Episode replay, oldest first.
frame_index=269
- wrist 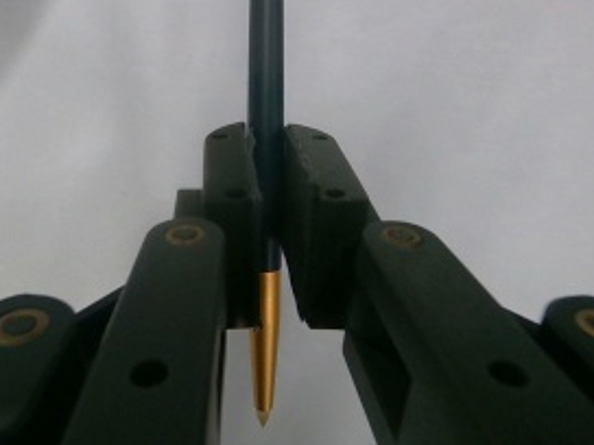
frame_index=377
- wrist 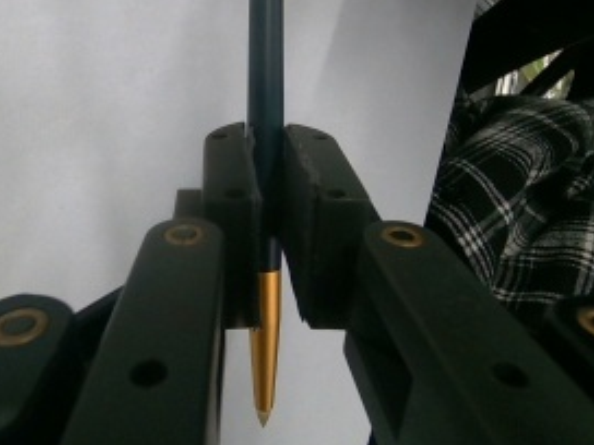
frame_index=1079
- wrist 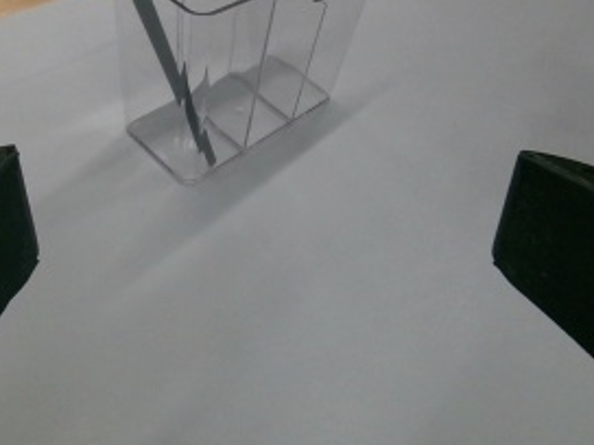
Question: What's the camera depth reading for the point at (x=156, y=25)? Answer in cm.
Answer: 18.7 cm

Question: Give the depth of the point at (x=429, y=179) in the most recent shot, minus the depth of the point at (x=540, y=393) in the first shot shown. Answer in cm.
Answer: 24.0 cm

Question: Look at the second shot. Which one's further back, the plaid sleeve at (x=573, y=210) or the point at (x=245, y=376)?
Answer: The plaid sleeve at (x=573, y=210)

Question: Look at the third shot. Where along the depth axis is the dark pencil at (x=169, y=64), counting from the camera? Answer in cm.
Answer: 19.6 cm

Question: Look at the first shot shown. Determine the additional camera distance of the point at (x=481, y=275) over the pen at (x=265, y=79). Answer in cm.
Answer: 4.8 cm

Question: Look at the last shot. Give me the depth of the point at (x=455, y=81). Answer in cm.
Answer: 36.0 cm

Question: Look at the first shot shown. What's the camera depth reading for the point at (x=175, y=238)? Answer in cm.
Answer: 7.6 cm

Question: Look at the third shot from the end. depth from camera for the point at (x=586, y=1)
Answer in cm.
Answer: 16.1 cm

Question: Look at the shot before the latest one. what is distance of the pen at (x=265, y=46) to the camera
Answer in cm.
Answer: 11.3 cm

